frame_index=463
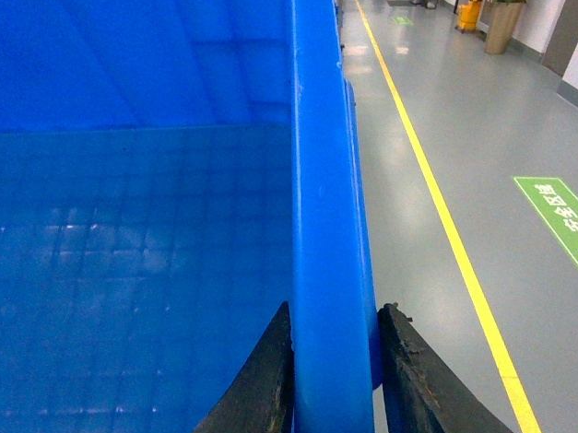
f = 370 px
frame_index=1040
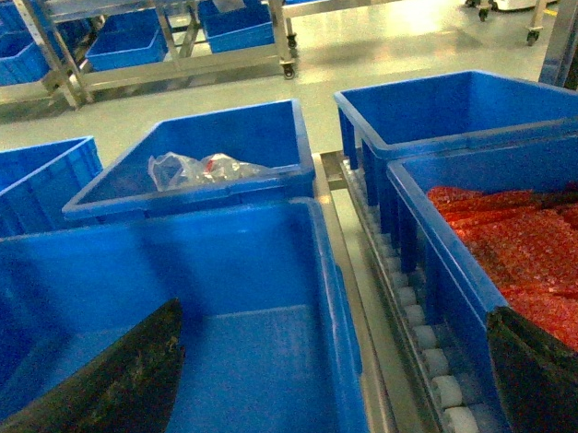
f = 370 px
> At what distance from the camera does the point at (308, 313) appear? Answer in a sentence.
I'd estimate 46.4 centimeters.
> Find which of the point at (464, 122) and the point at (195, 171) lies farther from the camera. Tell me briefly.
The point at (464, 122), by depth.
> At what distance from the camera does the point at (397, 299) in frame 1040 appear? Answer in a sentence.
That's 50.4 centimeters.
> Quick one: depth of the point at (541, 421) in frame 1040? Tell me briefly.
Close to 7.4 centimeters.
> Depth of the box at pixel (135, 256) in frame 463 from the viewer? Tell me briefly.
25.8 centimeters or so.
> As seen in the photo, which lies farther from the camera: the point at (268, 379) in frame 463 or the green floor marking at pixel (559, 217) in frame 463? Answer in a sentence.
The more distant is the green floor marking at pixel (559, 217) in frame 463.
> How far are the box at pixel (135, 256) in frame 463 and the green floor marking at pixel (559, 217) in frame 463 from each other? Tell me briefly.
roughly 200.9 centimeters
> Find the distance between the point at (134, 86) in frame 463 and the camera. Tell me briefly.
Estimated at 26.2 centimeters.
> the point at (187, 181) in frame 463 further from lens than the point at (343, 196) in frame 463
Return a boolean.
True
